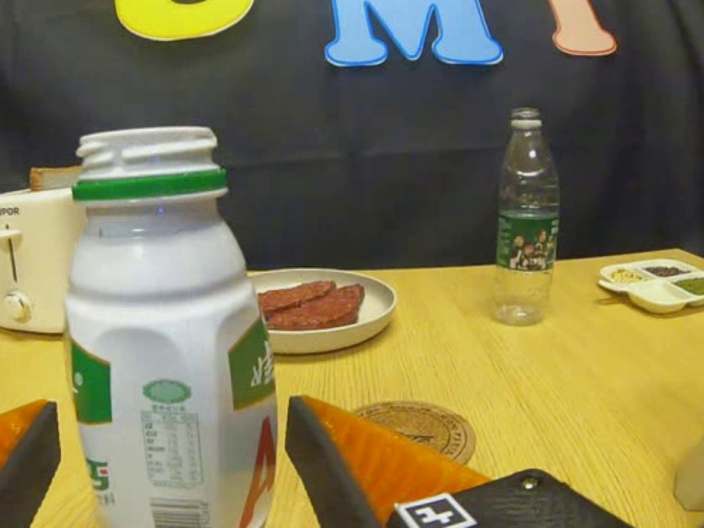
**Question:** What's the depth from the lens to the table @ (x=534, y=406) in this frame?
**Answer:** The depth is 30.2 centimeters.

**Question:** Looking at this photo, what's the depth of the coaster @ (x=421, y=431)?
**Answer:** Looks like 25.1 centimeters.

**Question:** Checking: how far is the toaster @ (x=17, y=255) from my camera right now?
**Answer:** About 33.1 centimeters from the camera.

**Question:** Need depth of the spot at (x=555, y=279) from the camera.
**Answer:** About 53.9 centimeters.

